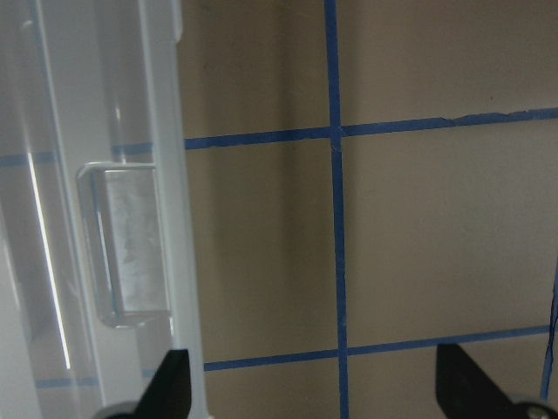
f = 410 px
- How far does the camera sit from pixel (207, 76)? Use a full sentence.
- The distance from the camera to pixel (207, 76) comes out to 360mm.
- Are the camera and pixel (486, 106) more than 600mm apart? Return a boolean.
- false
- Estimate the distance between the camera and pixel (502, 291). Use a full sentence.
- Pixel (502, 291) is at a depth of 440mm.
